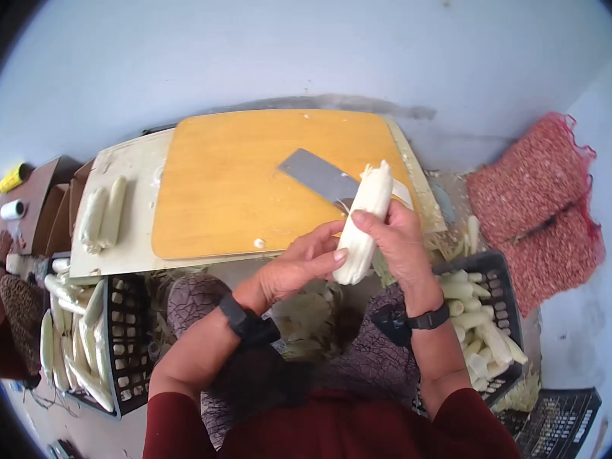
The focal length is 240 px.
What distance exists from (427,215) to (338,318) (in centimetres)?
40.0

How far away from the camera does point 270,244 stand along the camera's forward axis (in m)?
0.43

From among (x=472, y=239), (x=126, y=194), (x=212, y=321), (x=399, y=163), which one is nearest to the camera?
(x=212, y=321)

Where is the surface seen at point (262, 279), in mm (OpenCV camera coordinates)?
(-52, 59, 270)

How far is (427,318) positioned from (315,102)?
602 mm

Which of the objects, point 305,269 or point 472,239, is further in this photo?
point 472,239

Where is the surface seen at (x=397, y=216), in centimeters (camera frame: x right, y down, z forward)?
(11.6, -1.7, 28.3)

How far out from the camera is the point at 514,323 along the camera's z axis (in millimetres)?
451

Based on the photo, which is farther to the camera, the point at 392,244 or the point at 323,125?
the point at 323,125

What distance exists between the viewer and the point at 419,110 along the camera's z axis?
0.64 m

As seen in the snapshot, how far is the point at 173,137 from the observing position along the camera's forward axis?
0.51 meters

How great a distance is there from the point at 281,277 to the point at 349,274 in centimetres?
9.3

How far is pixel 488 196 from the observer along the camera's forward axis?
0.73m

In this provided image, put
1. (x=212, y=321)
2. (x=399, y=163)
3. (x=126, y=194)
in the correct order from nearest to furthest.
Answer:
(x=212, y=321)
(x=126, y=194)
(x=399, y=163)

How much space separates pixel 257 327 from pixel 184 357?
108 millimetres

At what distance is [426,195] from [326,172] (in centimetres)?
26.6

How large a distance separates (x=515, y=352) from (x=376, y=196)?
643mm

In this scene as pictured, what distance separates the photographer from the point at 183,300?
0.29 m

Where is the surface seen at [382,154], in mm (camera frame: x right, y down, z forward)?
(196, -195, 563)

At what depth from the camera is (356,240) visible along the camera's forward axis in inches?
11.49

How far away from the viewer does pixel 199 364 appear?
0.22 meters

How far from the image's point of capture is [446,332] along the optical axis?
257 millimetres
